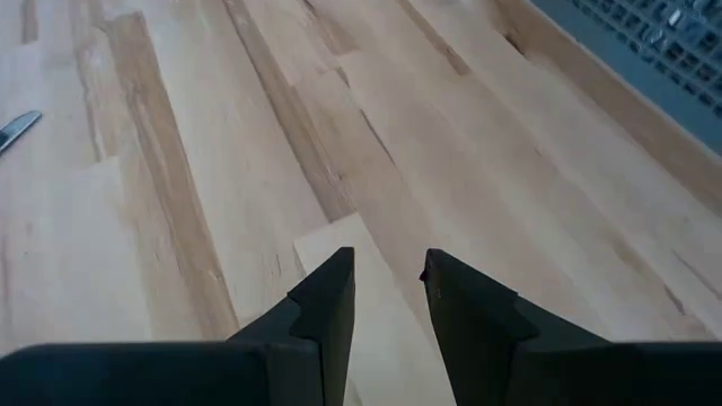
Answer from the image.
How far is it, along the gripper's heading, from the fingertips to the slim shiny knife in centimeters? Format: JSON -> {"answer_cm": 18}
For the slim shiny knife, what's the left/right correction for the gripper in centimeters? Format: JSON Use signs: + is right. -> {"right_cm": -27}
